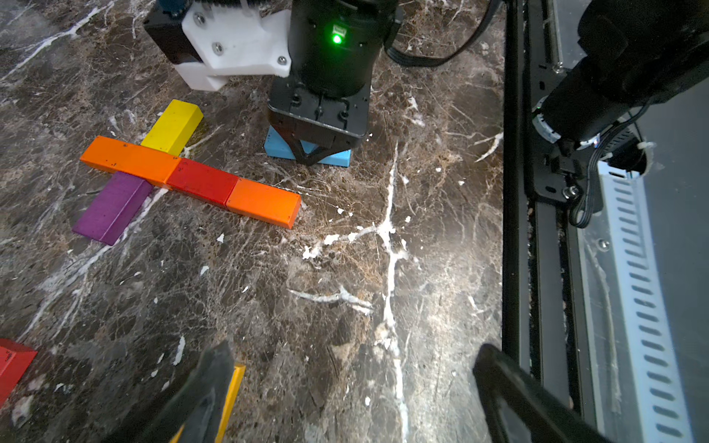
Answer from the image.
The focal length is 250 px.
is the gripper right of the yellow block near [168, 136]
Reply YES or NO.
YES
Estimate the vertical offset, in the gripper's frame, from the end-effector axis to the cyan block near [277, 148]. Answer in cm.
up: 3.1 cm
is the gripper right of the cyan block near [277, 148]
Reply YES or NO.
YES
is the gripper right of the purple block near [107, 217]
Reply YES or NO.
YES
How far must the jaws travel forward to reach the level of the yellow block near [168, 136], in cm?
19.3 cm
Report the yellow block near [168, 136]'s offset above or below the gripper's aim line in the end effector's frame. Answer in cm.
up: 4.2 cm
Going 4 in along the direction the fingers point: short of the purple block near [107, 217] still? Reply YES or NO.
YES
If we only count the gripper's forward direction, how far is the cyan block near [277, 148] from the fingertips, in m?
0.189 m
